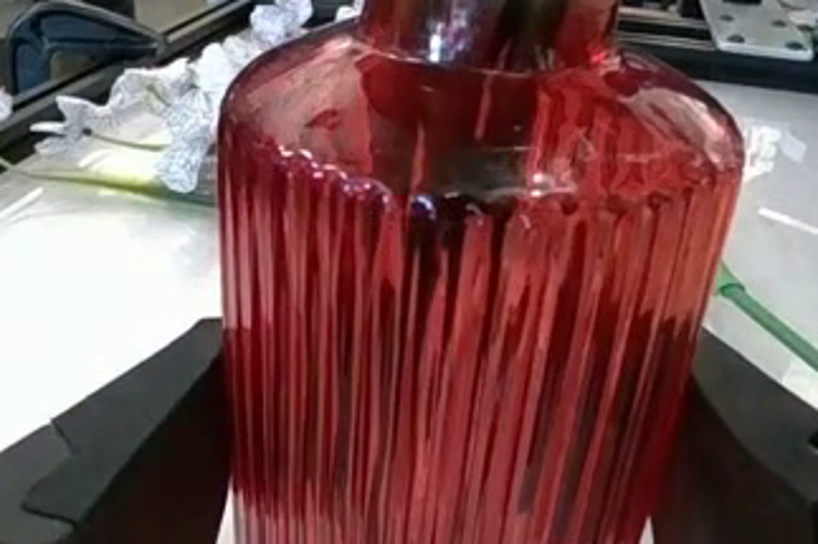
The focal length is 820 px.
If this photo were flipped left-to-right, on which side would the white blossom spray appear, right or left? Right.
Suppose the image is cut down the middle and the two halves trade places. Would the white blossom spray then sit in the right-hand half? Yes.
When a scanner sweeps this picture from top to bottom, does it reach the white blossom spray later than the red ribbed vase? No.
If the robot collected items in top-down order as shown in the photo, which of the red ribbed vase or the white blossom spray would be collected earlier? The white blossom spray.
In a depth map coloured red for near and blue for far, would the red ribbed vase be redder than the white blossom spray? Yes.
